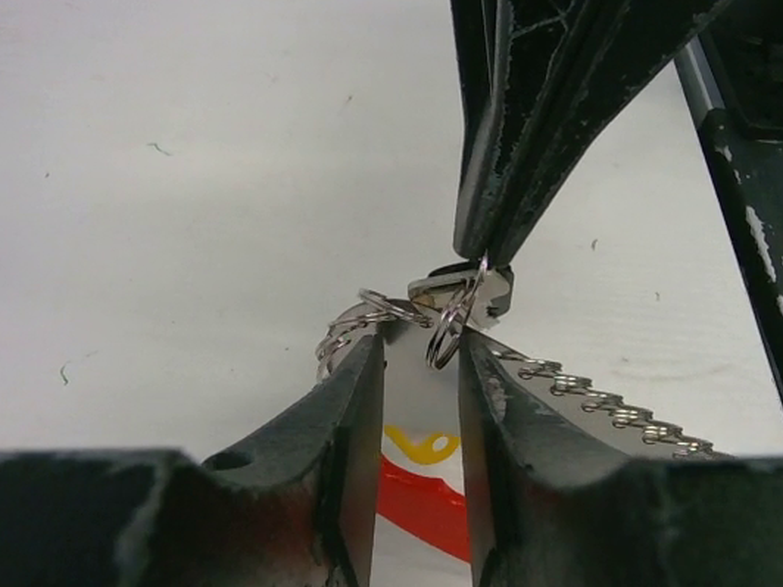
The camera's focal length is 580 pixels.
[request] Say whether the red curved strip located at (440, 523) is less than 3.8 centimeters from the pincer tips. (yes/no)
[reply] no
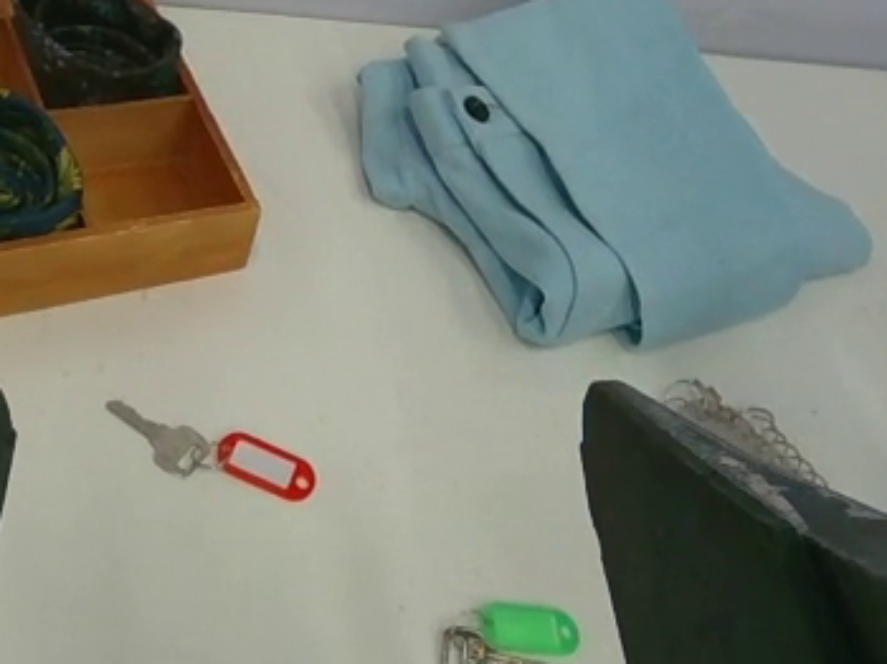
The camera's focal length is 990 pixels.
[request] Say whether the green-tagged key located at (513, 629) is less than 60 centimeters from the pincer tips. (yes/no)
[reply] yes
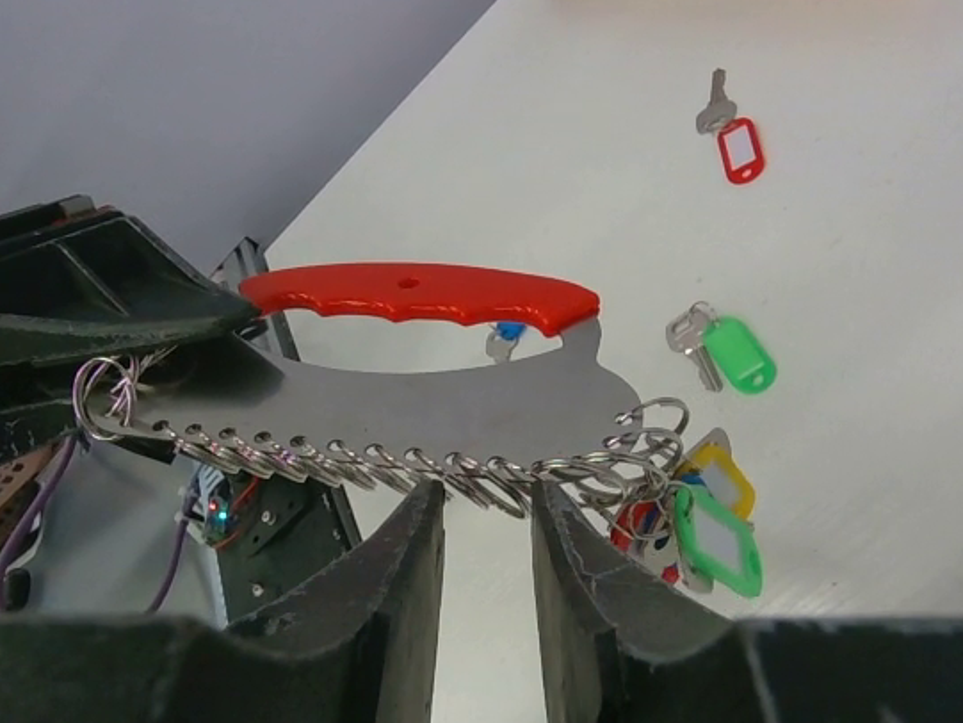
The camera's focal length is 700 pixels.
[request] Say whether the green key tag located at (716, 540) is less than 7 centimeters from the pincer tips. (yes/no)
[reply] yes
